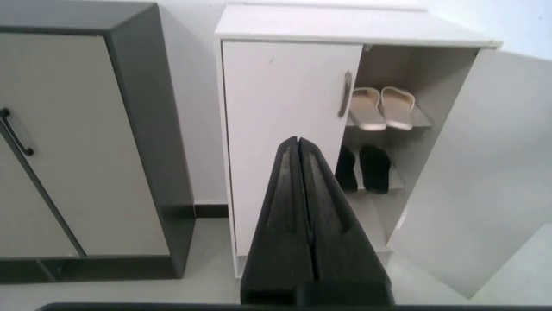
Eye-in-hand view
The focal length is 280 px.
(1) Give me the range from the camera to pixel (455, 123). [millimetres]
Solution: Close to 661 millimetres.
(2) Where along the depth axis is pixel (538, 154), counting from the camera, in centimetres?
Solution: About 56.6 centimetres.
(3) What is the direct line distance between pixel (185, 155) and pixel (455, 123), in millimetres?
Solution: Straight line: 832 millimetres.
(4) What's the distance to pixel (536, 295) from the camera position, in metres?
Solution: It's 1.071 metres away.
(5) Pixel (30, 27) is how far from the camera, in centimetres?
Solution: 48.2 centimetres, roughly.
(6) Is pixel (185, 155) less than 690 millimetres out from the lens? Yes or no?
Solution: no
